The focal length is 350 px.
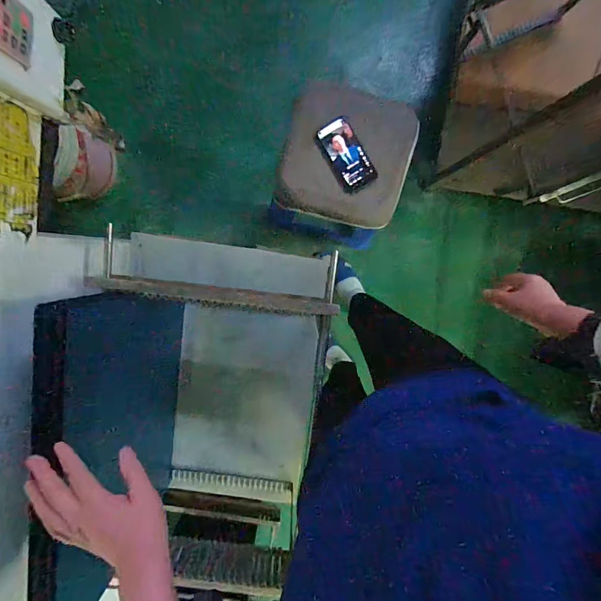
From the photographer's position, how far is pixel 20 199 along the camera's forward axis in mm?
459

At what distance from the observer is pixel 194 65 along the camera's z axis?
76.3 centimetres

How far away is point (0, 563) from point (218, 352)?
48.7cm

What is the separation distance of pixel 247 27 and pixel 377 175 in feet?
1.365

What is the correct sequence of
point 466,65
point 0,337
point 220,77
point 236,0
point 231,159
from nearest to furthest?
point 0,337 → point 236,0 → point 220,77 → point 231,159 → point 466,65

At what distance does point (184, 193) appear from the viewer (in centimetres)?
88.7

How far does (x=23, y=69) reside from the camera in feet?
1.346

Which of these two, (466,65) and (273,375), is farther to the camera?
(466,65)

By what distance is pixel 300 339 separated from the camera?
83.6cm

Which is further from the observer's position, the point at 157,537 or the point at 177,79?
the point at 177,79

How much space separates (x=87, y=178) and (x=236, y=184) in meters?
0.333

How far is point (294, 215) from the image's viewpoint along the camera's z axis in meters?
0.941

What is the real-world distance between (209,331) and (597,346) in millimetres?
703

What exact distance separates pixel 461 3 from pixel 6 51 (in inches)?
43.27

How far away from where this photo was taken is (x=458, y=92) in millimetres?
1119

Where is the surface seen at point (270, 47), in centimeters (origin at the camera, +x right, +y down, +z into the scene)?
(-6.4, -54.2, 76.0)

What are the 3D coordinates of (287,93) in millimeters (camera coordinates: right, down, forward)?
(-30, -469, 805)

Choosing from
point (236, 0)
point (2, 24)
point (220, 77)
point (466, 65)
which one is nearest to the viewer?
point (2, 24)

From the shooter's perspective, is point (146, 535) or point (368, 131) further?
point (368, 131)

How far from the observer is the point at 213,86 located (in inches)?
31.38

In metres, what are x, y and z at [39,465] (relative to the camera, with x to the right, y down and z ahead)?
(-0.305, 0.193, 0.415)

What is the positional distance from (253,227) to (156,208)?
0.245 metres

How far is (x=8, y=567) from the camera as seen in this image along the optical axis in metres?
0.527
